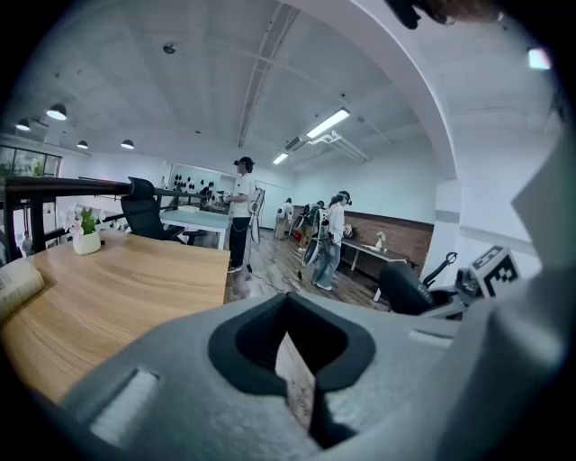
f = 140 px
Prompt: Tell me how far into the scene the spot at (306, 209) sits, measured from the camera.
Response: 3885 mm

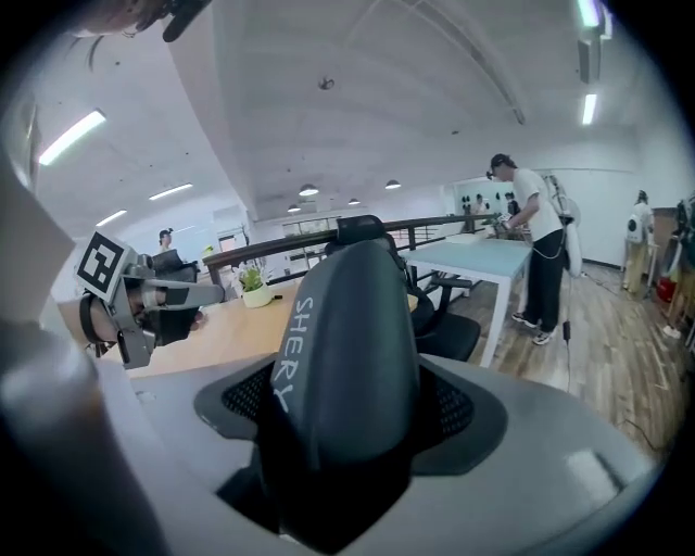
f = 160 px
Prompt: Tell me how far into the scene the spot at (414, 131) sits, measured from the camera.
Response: 3100 mm

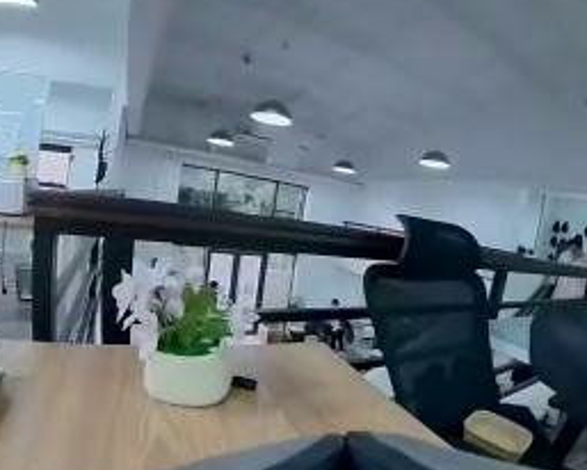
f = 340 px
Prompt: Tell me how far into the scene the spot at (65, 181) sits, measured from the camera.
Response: 4371 mm

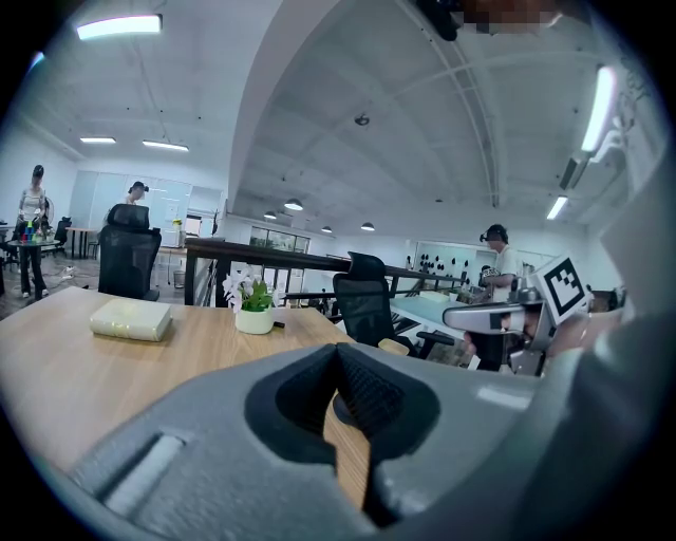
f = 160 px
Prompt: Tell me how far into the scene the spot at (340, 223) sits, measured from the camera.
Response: 6346 mm

